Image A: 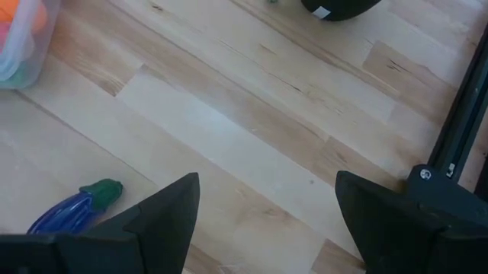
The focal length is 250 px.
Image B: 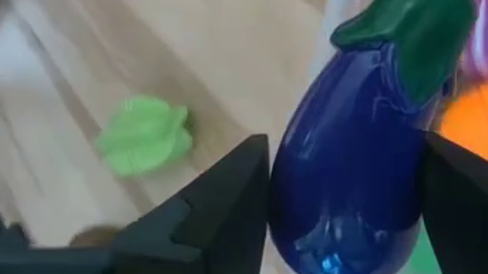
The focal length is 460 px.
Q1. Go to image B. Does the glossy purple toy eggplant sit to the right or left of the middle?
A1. right

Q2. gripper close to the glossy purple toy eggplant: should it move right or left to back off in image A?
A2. right

